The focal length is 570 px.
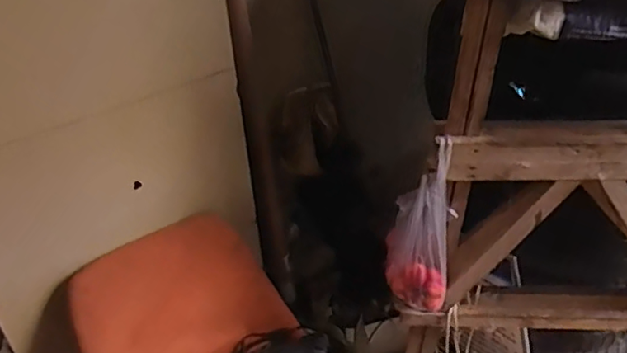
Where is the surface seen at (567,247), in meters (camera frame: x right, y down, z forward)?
(0.601, 0.167, 1.350)

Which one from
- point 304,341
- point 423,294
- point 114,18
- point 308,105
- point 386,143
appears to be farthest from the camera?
point 386,143

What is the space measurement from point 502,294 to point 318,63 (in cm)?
72.0

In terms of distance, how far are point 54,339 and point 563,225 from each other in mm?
1208

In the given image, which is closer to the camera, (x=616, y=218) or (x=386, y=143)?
(x=616, y=218)

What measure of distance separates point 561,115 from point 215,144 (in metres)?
0.708

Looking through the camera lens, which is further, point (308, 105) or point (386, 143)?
point (386, 143)

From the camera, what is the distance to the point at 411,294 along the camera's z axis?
116.5 cm

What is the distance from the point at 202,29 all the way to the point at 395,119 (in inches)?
28.47

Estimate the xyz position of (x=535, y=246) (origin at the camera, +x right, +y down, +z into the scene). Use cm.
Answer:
(52.7, 16.6, 135.5)

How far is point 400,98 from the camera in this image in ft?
5.315

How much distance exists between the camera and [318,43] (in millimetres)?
1435

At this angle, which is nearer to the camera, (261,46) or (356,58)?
(261,46)

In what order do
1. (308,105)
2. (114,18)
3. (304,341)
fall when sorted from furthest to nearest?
(308,105) > (304,341) > (114,18)

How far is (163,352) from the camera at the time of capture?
1.263 meters

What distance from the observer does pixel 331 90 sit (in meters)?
1.504

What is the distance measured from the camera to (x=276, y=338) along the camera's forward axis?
137.0 cm

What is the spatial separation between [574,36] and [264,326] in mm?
912

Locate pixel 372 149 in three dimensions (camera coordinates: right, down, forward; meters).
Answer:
(0.177, -0.080, 1.711)

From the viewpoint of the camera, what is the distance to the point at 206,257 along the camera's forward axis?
1.315 metres

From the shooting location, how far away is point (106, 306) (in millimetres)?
1189

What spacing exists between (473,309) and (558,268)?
0.275m

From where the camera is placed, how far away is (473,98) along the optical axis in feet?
3.361
